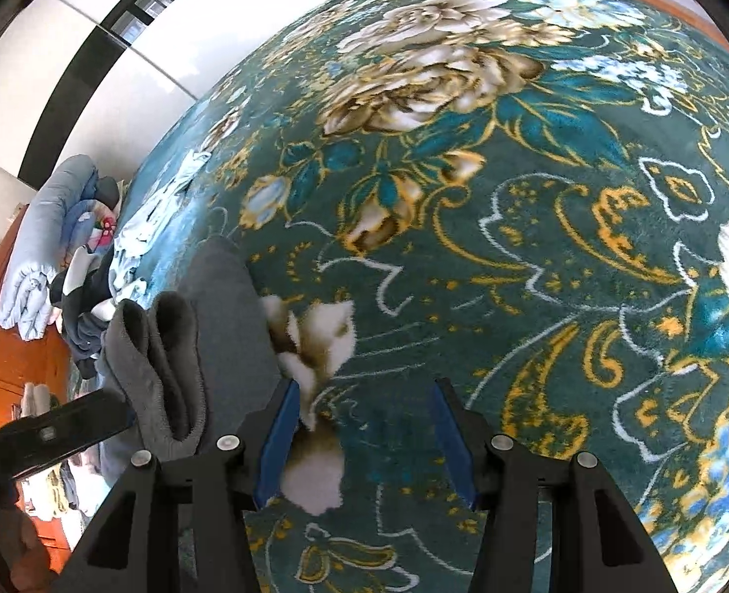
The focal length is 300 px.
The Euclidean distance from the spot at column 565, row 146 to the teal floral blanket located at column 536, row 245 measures 7.5 centimetres.
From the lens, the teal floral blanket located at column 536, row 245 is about 12.9 centimetres away.
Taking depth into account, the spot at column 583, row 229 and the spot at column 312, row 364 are 16.6 centimetres apart.
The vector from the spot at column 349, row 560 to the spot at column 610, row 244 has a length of 20.7 centimetres.
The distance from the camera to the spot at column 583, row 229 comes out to 11.8 centimetres.
